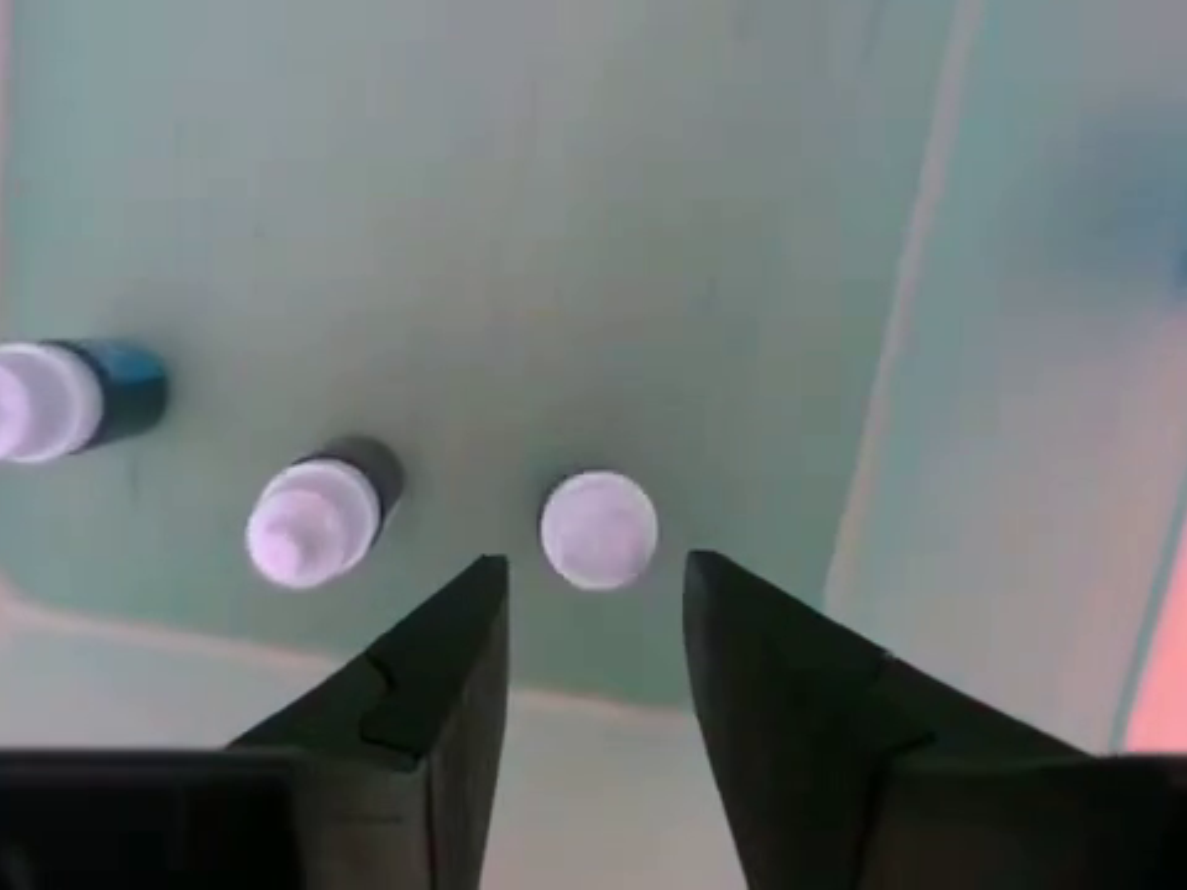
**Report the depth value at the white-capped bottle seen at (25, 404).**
11.3 centimetres

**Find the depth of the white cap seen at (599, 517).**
12.0 centimetres

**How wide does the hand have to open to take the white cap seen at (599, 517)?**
1.8 centimetres

